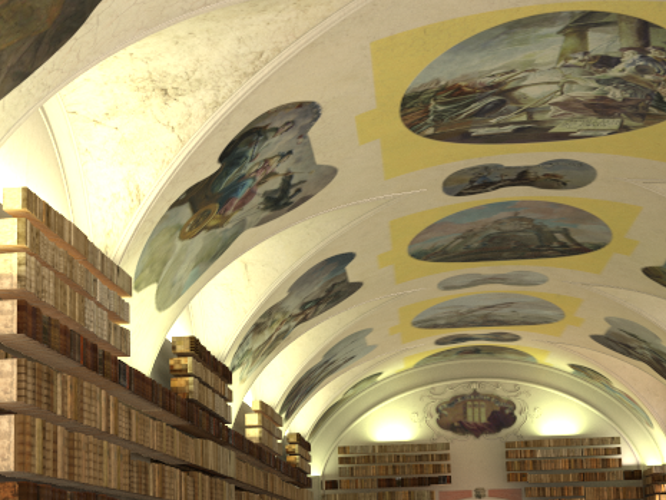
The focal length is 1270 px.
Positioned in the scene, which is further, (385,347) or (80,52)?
(385,347)

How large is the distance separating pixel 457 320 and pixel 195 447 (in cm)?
1586

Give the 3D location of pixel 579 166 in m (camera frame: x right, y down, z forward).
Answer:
(3.80, -1.27, 19.98)

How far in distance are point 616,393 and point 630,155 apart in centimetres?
2050

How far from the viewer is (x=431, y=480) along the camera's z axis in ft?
125

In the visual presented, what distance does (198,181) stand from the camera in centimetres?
1515

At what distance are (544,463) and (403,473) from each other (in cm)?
423

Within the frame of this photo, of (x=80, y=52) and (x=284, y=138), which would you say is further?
(x=284, y=138)

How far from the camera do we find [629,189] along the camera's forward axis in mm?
20769

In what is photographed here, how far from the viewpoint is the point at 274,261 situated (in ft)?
70.5

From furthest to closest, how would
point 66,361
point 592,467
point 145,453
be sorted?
point 592,467, point 145,453, point 66,361

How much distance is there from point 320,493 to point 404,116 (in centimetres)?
2395

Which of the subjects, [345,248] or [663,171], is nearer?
[663,171]

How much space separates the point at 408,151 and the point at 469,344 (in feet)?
63.5

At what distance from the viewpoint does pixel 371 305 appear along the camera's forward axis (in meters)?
28.5

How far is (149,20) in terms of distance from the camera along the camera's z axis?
1120 centimetres

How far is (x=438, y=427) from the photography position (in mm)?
39200

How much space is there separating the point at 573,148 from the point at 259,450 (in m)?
9.68

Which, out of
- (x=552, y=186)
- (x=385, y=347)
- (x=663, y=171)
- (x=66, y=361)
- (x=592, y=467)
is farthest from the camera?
(x=592, y=467)

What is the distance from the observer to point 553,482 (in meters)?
37.8

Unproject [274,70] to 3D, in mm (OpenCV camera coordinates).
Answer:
(-634, -1909, 13745)

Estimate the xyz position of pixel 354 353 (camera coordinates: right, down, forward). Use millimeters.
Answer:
(550, 2665, 32699)

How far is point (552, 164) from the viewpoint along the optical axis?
65.3 ft
